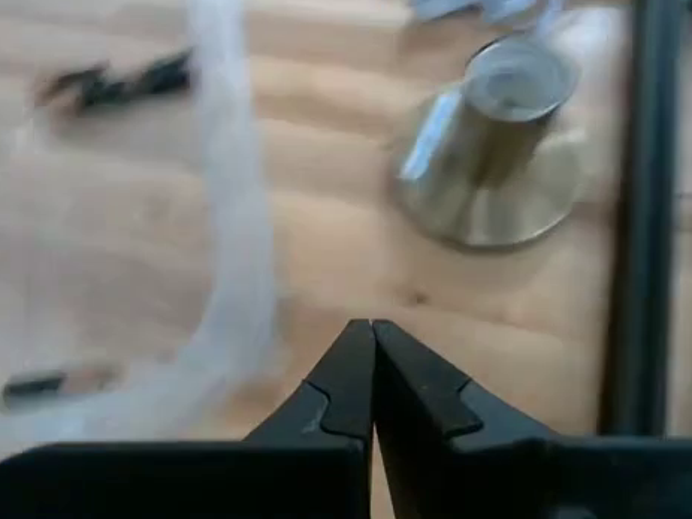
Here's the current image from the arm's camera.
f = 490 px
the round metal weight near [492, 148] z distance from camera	217 millimeters.
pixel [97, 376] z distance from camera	250 millimeters.
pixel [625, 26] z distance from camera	295 millimeters.
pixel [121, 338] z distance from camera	255 millimeters.
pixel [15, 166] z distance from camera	292 millimeters.
